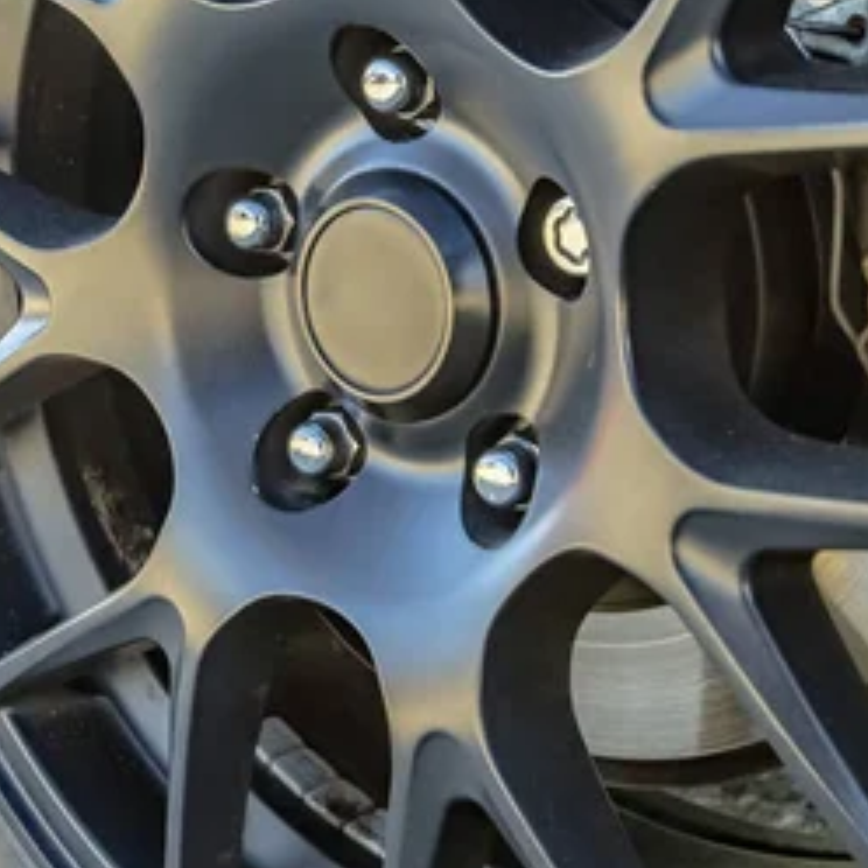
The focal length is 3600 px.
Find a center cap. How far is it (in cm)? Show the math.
Pixel: (400, 299)
Edges: (376, 180), (421, 414)
Span in pixels = sqrt((421 - 376)^2 + (414 - 180)^2) = 238 px
Physical span ≈ 6.7 cm
Depth = focal length * physical span / span in pixels = 3600 * 6.7 / 238 = 101.3 cm
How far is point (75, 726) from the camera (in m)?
1.154
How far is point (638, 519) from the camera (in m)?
0.953
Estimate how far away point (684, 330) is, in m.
0.965
